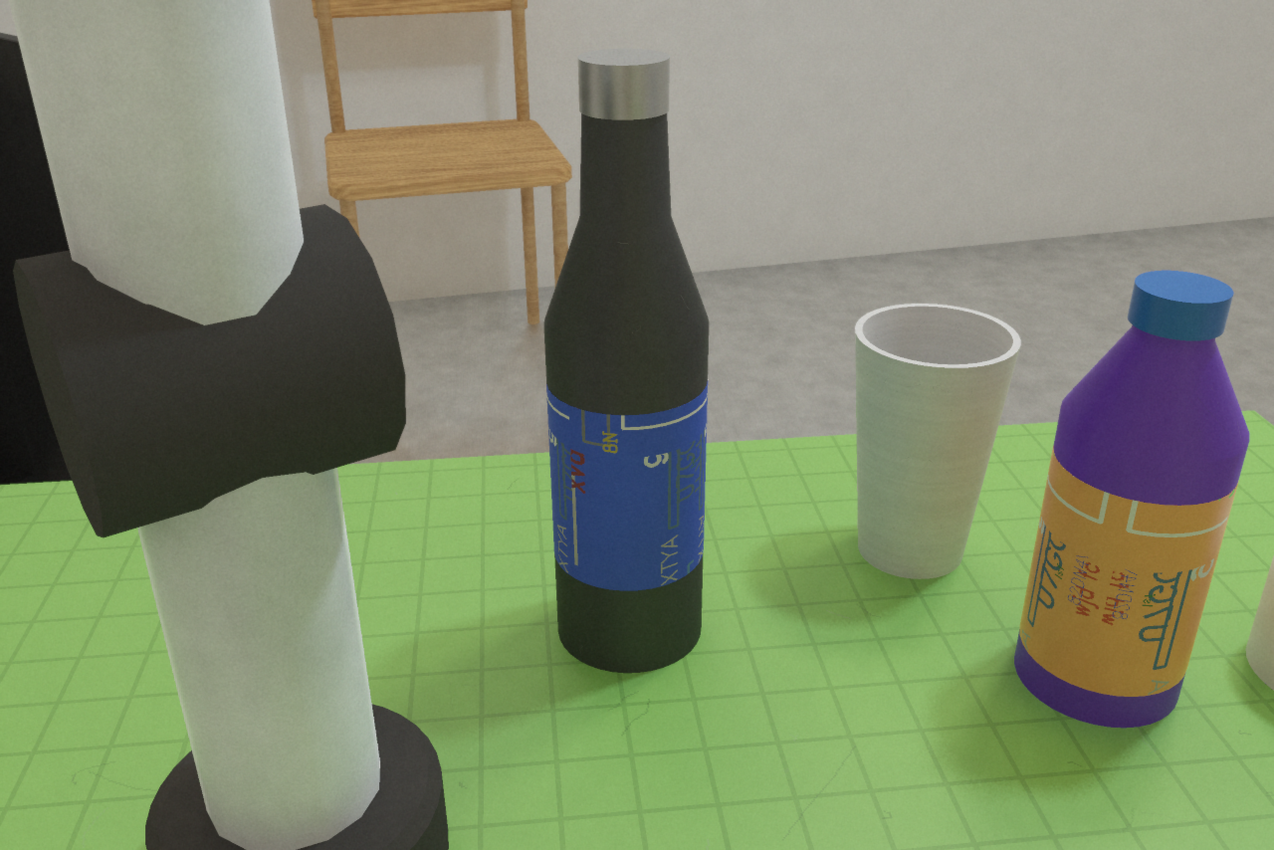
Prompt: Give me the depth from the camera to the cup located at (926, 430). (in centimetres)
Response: ~47.2 centimeters.

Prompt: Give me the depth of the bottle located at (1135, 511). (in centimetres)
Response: ~38.9 centimeters.

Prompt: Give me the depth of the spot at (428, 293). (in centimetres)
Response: ~278.7 centimeters.

